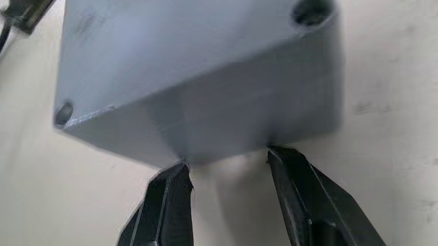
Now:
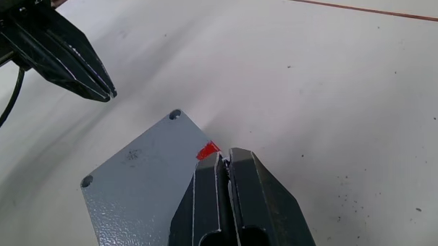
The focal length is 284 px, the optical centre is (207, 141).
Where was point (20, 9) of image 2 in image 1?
out of view
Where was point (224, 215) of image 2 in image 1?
on the gripper
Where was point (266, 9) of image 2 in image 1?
out of view
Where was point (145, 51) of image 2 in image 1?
out of view
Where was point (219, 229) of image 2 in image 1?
on the gripper
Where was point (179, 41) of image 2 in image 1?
out of view
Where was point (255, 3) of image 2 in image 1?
out of view
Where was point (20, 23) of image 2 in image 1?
out of view
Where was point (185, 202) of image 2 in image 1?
on the gripper
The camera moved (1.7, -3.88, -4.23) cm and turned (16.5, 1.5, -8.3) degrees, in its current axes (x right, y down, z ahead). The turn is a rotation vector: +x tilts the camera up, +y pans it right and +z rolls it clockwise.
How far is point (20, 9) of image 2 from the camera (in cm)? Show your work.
Match in image 1: out of view, so can't triangulate
Estimated depth ~ 14.8 cm
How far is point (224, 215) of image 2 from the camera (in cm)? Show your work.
Match in image 1: it moves with the camera, so can't triangulate
Estimated depth ~ 7.0 cm
